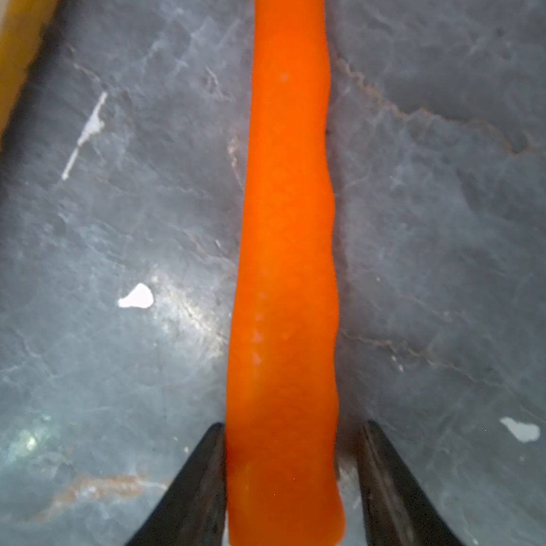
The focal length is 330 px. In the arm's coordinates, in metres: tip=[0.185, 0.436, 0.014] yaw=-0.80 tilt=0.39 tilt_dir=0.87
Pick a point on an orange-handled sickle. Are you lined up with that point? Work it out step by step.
Orange-handled sickle: at (281, 405)
Going straight down, the gripper lands at: (296, 440)
Gap right in the picture ~ -0.002 m
Gap up in the picture ~ 0.019 m
Picture right, in the arm's axes = (cos(yaw), sin(yaw)) = (cos(-0.80), sin(-0.80)) = (0.697, -0.717)
Picture up, in the arm's axes = (-sin(yaw), cos(yaw)) = (0.717, 0.697)
Move = gap right * picture right + gap up * picture up = -0.002 * (0.697, -0.717) + 0.019 * (0.717, 0.697) = (0.012, 0.015) m
Target = tip + move = (0.185, 0.436) + (0.012, 0.015) = (0.197, 0.451) m
Length of the move = sqrt(0.012**2 + 0.015**2) = 0.019 m
Lined up (within 0.02 m)? 0.019 < 0.02, so yes
